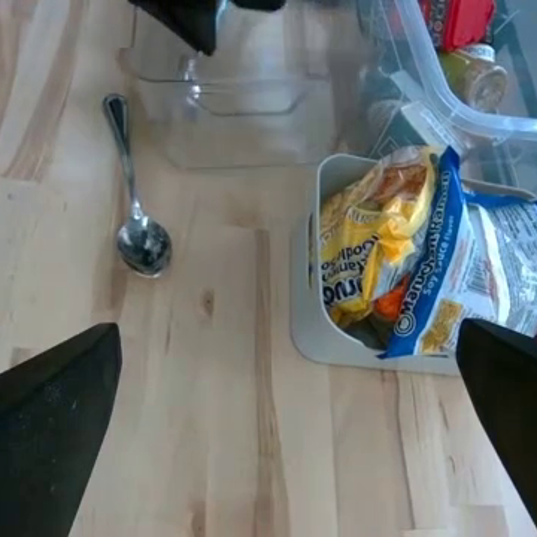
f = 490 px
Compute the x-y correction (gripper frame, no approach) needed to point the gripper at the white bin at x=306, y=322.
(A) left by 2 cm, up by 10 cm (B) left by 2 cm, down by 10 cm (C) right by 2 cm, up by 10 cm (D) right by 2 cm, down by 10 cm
(D) right by 2 cm, down by 10 cm
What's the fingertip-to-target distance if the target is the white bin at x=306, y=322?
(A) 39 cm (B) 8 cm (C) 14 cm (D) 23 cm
(D) 23 cm
